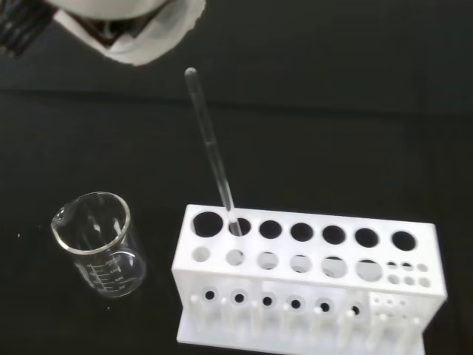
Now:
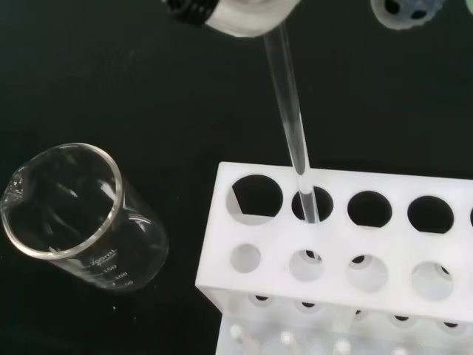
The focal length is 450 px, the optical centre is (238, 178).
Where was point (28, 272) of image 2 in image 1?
[43, 288]
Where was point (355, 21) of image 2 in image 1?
[274, 135]
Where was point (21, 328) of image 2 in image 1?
[37, 324]
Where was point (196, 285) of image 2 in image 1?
[172, 269]
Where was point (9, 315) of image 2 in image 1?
[28, 316]
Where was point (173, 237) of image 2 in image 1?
[150, 264]
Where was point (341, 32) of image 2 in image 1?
[265, 141]
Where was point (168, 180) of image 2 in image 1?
[148, 228]
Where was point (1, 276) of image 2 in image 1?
[23, 291]
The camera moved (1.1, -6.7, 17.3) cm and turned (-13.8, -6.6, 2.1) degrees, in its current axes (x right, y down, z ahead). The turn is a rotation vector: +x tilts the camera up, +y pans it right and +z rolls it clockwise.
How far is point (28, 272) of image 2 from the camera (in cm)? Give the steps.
In image 1: (43, 288)
Lens distortion: small
Corrected for the turn = (43, 288) rotated by (13.8, 6.6, -2.1) degrees = (109, 181)
Shift in y = 181 - 272 = -91 px
Pixels from centre = 181 - 178 = 3 px
Depth = (focal length · move down - pixels from centre · move ahead) / shift = (450 · (-6.7) - 3 · 17.3) / (-91) = (-3015 - 51.9) / (-91) = -3066.9 / (-91) = 33.7 cm
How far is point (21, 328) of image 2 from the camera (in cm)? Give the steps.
In image 1: (37, 324)
Lens distortion: small
Corrected for the turn = (37, 324) rotated by (13.8, 6.6, -2.1) degrees = (107, 213)
Shift in y = 213 - 328 = -115 px
Pixels from centre = 213 - 178 = 35 px
Depth = (focal length · move down - pixels from centre · move ahead) / shift = (450 · (-6.7) - 35 · 17.3) / (-115) = (-3015 - 605.5) / (-115) = -3620.5 / (-115) = 31.5 cm
